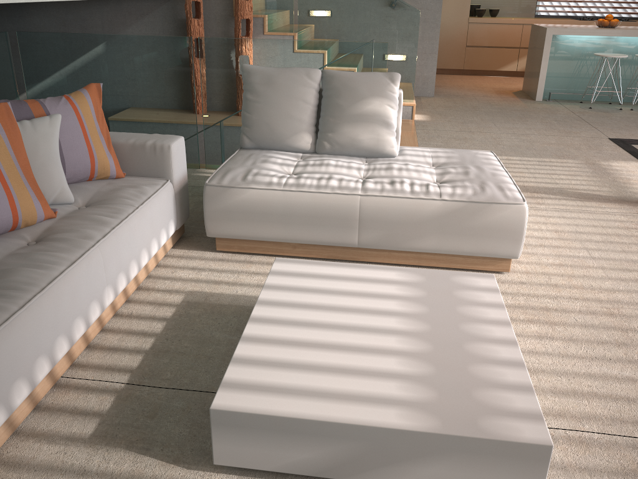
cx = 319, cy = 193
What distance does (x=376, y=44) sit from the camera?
3.74 meters

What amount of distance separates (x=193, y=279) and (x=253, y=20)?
384cm

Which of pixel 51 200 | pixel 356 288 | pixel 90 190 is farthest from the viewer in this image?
pixel 90 190

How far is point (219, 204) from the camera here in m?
2.76

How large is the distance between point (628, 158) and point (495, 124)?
1.41 m

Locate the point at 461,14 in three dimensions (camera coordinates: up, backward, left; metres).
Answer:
(2.83, -8.71, -2.26)

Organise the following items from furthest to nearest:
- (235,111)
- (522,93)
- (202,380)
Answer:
1. (522,93)
2. (235,111)
3. (202,380)

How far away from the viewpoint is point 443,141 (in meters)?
5.12

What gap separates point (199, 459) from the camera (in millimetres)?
1640

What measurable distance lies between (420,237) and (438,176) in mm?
425

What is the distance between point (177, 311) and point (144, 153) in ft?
2.82

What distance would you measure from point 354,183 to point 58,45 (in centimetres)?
264

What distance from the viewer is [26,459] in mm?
1631

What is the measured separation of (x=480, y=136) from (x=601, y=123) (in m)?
1.64

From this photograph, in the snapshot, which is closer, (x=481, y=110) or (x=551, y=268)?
(x=551, y=268)

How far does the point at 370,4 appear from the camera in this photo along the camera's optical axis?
5.66 metres

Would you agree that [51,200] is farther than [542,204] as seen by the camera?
No

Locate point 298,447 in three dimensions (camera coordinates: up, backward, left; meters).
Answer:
(-0.69, -1.50, 0.06)

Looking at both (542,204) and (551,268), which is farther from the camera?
(542,204)

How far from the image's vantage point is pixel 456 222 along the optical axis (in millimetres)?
2631

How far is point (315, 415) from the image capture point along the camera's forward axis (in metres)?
1.48

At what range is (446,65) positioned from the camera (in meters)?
9.01

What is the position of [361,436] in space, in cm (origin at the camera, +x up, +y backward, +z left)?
(-65, -146, -11)
